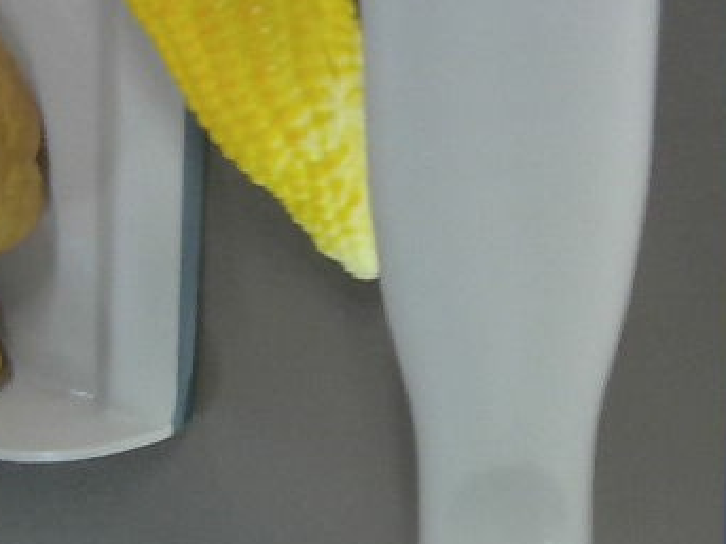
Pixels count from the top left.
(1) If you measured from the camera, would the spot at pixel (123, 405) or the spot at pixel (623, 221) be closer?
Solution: the spot at pixel (623, 221)
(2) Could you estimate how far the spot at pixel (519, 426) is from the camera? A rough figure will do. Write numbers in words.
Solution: twelve centimetres
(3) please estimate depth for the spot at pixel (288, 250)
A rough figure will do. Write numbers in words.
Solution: twenty-five centimetres
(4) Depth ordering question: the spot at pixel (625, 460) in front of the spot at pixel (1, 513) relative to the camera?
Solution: yes
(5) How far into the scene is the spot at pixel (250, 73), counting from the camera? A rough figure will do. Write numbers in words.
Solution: twenty-two centimetres
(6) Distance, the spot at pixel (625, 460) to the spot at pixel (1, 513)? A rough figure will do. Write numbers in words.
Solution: nineteen centimetres
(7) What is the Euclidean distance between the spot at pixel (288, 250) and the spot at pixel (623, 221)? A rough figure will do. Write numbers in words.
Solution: fourteen centimetres
